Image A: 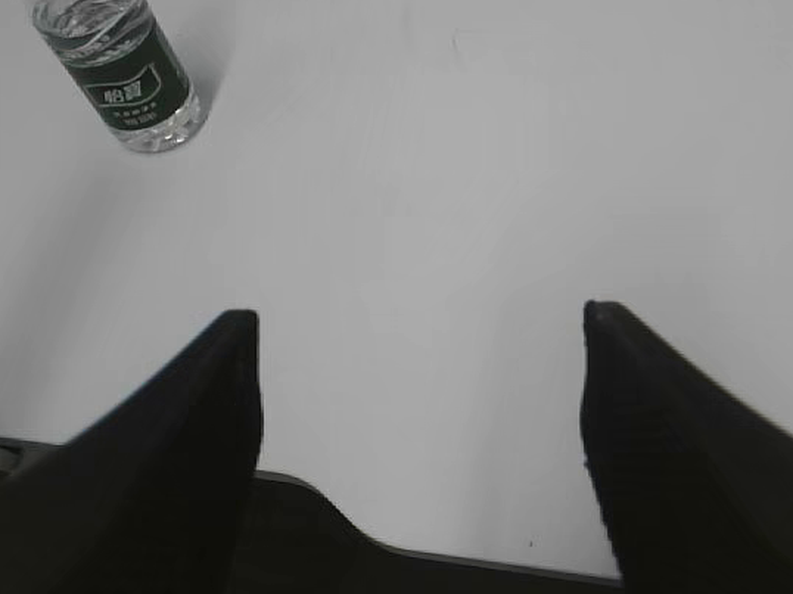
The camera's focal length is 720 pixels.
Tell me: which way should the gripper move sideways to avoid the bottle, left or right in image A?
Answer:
Right.
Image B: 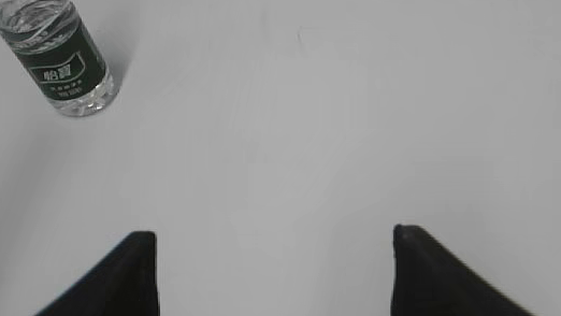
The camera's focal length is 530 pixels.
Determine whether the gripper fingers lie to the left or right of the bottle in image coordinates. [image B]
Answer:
Right.
